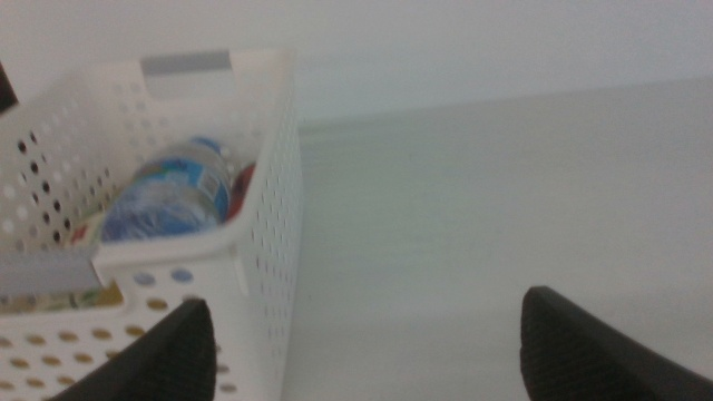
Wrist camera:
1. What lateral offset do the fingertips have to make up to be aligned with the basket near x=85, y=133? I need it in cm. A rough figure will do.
Probably 23 centimeters left.
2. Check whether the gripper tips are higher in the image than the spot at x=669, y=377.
Yes.
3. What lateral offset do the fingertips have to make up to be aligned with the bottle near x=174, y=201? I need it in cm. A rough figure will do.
Probably 12 centimeters left.
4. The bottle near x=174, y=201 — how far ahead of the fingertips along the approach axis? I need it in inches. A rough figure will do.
Close to 8 inches.
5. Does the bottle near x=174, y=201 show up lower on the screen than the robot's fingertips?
No.
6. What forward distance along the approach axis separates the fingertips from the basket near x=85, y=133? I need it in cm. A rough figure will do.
Looks like 31 centimeters.
